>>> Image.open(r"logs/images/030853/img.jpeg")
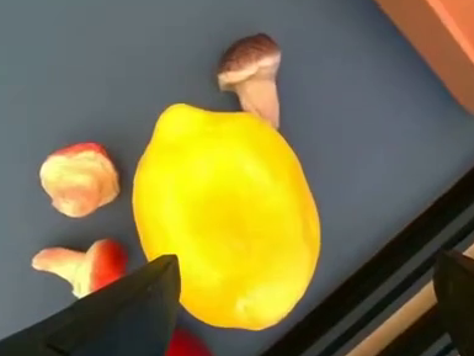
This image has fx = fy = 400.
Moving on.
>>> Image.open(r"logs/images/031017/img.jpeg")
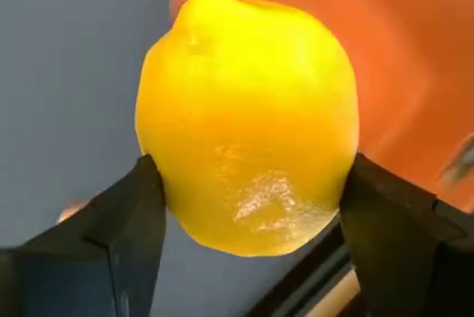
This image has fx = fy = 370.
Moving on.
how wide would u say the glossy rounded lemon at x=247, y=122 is 59 mm
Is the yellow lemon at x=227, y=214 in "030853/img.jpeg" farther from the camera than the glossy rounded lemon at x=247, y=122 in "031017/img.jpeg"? yep
